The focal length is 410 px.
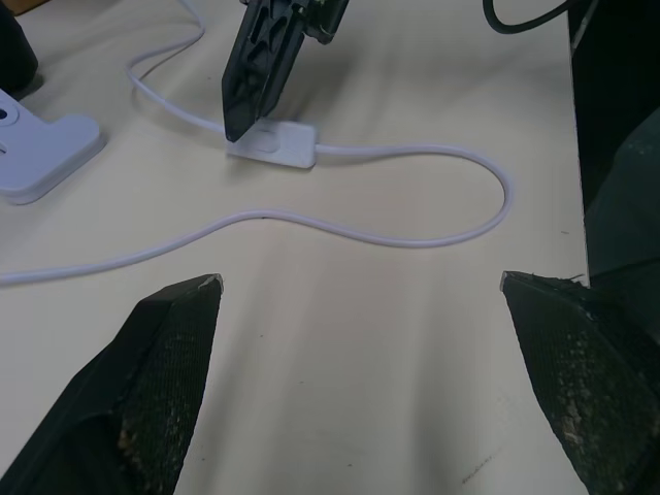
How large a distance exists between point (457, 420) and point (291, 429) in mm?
62

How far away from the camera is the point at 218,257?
200mm

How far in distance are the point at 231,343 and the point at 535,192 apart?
0.585 ft

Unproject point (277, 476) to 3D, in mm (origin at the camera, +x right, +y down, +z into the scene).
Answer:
(-18, 79, 139)

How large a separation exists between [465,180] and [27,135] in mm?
269

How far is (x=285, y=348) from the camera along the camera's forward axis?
6.69 inches

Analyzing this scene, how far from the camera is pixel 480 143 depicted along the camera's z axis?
250mm

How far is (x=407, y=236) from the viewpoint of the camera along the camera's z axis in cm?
20.7

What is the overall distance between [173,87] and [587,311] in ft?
1.007

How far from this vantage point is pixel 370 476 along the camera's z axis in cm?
14.0

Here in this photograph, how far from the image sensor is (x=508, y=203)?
216 mm

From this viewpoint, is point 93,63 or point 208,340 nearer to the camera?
point 208,340

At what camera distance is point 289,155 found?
9.30 inches

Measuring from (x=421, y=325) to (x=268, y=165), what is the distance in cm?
13.1

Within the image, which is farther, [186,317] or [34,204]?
[34,204]

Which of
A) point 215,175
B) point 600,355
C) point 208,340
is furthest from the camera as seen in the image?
point 215,175

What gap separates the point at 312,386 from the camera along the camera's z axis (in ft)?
0.524

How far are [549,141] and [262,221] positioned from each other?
182 mm

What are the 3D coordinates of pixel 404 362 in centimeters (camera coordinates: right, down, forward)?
(3.0, 4.6, 16.6)

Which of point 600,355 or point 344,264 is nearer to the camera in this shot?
point 600,355

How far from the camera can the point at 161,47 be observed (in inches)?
13.07

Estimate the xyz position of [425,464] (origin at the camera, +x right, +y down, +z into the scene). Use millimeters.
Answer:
(34, 76, 142)

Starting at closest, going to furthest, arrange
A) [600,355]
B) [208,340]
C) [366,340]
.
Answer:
1. [600,355]
2. [208,340]
3. [366,340]
